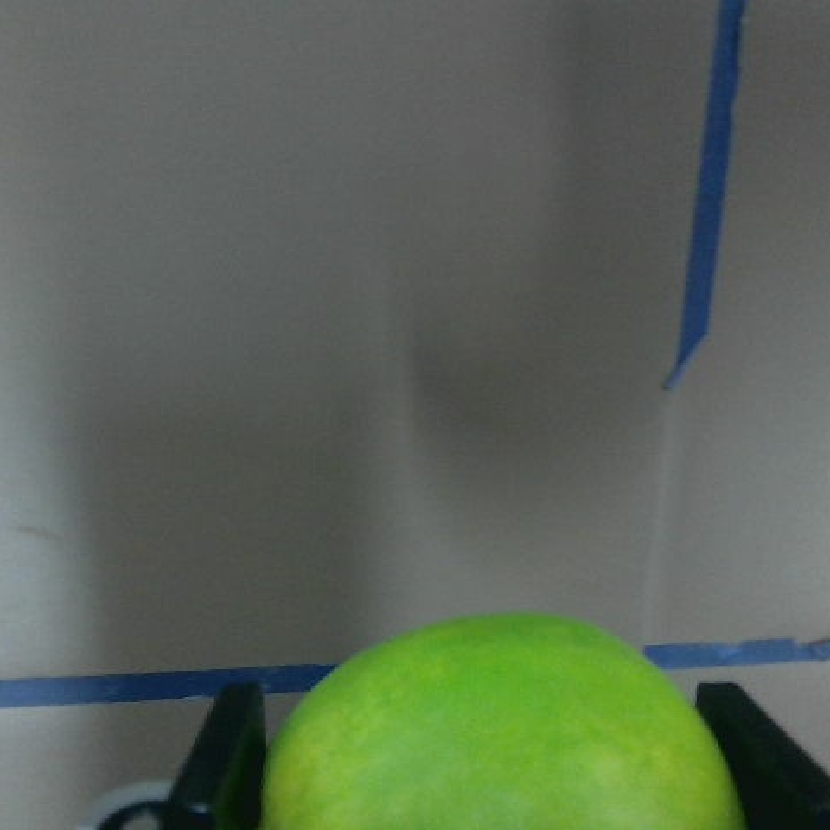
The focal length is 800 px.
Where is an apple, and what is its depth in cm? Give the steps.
Pixel: (491, 721)
Opposite edges: (287, 721), (701, 721)
Span in the image = 701 - 287 = 414 px
True span ≈ 7.6 cm
Depth = focal length * true span / span in the image = 800 * 7.6 / 414 = 14.7 cm
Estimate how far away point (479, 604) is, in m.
0.25
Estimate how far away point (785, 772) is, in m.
0.12
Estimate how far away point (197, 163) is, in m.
0.21
